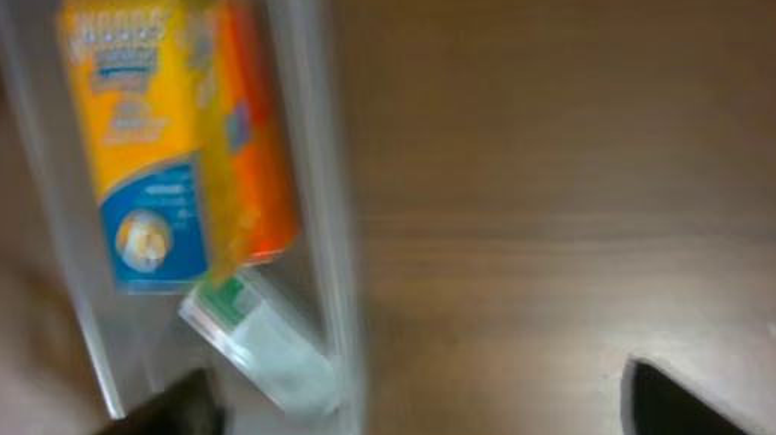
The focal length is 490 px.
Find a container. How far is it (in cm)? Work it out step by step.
Pixel: (145, 346)
Edges: (50, 230), (345, 194)
Apparent span = √((345 - 50)² + (230 - 194)²) = 297 px
True span ≈ 21.2 cm
Depth = focal length × true span / apparent span = 490 × 21.2 / 297 = 35.0 cm
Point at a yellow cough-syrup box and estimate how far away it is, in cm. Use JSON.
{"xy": [136, 29], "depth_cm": 21.6}
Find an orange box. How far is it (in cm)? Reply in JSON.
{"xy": [262, 172], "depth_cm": 29.3}
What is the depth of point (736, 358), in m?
0.34
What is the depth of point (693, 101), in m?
0.29
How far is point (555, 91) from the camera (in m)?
0.29
